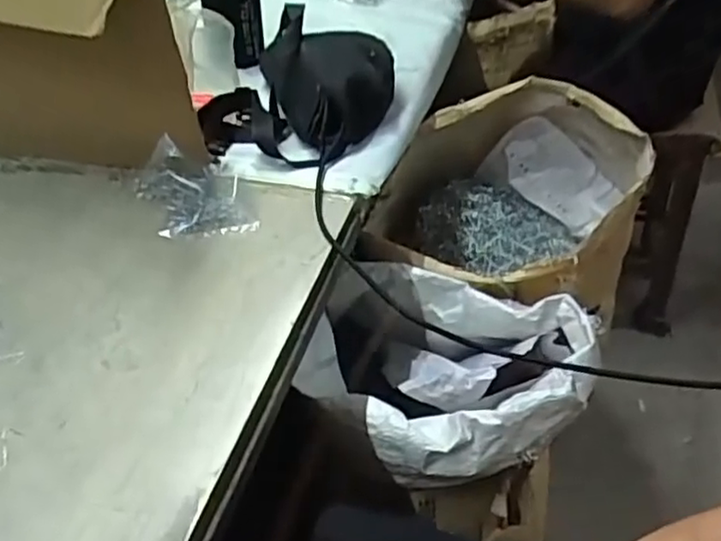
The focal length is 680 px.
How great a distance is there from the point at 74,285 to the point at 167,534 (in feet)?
0.904

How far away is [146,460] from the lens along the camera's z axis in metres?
0.465

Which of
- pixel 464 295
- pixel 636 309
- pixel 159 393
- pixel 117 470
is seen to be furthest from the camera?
pixel 636 309

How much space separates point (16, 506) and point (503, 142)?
0.827 m

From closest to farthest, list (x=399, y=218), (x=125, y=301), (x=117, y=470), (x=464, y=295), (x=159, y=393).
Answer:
(x=117, y=470)
(x=159, y=393)
(x=125, y=301)
(x=464, y=295)
(x=399, y=218)

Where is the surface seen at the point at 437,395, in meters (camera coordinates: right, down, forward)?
(0.079, 0.128, 0.694)

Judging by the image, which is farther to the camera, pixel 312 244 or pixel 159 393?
pixel 312 244

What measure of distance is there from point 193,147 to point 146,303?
23.2cm

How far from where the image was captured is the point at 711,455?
136.6cm

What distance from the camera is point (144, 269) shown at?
623 mm

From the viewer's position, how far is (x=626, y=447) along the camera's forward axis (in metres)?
1.432

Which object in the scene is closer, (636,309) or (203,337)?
(203,337)

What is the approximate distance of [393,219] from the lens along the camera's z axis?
1.065 m

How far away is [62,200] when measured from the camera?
724 millimetres

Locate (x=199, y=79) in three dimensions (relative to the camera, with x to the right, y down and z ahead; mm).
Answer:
(-204, -242, 858)

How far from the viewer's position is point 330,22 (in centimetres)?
128.3

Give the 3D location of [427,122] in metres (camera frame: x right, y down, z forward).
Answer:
(0.095, -0.210, 0.960)

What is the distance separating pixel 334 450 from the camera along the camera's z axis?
27.61 inches

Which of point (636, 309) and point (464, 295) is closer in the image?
point (464, 295)

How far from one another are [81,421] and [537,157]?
793mm

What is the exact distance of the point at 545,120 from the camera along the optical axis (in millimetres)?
1028

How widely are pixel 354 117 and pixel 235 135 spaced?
0.144 meters

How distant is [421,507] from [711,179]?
208.4cm
